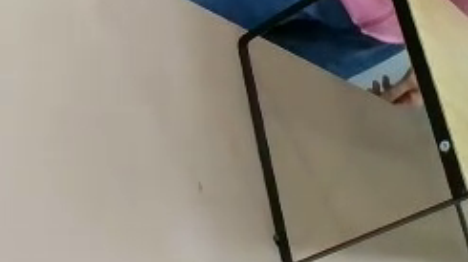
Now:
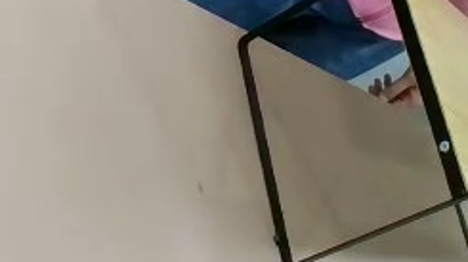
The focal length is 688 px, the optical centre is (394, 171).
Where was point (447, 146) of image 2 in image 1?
[448, 145]
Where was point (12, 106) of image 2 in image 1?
[11, 105]
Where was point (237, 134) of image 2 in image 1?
[237, 134]
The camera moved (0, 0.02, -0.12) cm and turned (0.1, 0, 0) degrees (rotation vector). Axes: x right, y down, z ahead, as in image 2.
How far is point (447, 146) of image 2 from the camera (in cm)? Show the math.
Same point in image 1: (448, 145)
Lens distortion: small
With the camera's turn undone = (448, 145) rotated by (-0.1, 0, 0) degrees = (448, 146)
Disparity in x = 448 - 447 = 1 px, too small to triangulate
Depth ≈ 47.4 cm
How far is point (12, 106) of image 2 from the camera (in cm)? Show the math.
Same point in image 1: (11, 105)
Lens distortion: too large to triangulate
Depth ≈ 34.8 cm
